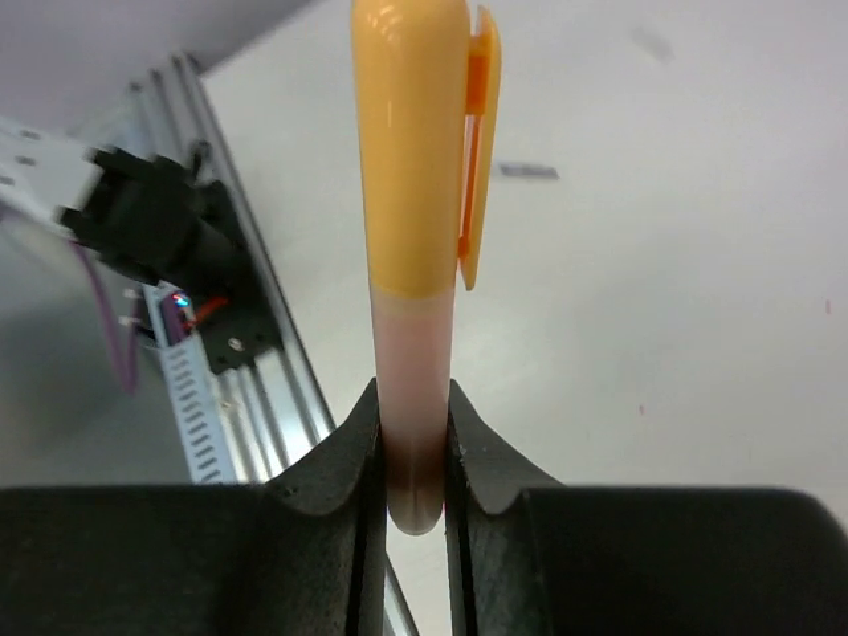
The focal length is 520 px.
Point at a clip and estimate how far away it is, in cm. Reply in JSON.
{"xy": [488, 93], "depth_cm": 7.2}
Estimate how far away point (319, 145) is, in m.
0.510
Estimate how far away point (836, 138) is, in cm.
36.8
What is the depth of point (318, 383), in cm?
43.1
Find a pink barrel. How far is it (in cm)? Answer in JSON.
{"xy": [412, 371], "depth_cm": 9.4}
